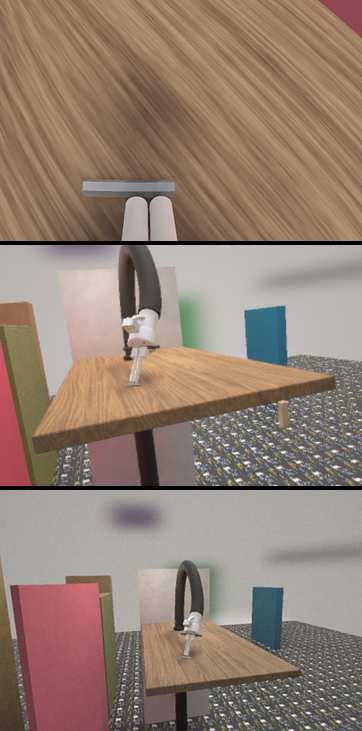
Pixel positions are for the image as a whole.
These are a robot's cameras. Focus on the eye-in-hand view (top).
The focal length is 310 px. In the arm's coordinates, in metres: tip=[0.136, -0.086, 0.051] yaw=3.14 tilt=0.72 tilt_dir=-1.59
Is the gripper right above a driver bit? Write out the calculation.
Driver bit: at (128, 188)
Where the gripper would land if lowered straight down: (148, 216)
Offset right in the image ~ -0.008 m
Offset up in the image ~ 0.011 m
Image right, in the arm's axes = (cos(yaw), sin(yaw)) = (cos(3.14), sin(3.14)) = (-1.000, 0.002)
Image up, in the arm's axes = (-sin(yaw), cos(yaw)) = (-0.002, -1.000)
Move = offset right * image right + offset up * image up = -0.008 * (-1.000, 0.002) + 0.011 * (-0.002, -1.000) = (0.008, -0.011) m
New position = tip + move = (0.136, -0.086) + (0.008, -0.011) = (0.144, -0.097) m
Length of the move = sqrt(0.008**2 + (-0.011)**2) = 0.014 m
Lined up (within 0.02 m)? 0.014 < 0.02, so yes
